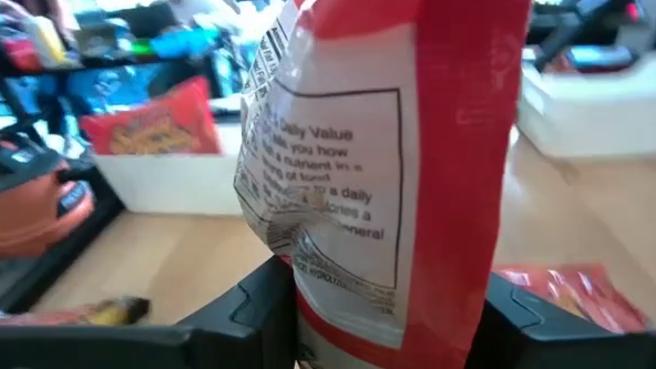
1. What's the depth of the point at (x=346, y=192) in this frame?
0.06 m.
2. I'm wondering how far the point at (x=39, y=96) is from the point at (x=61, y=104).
0.14 m.
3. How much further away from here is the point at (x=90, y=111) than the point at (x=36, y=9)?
0.40 m.
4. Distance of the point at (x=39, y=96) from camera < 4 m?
Yep.
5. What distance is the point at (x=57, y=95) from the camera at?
2.26 m.
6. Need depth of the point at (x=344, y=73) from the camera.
0.05 m.
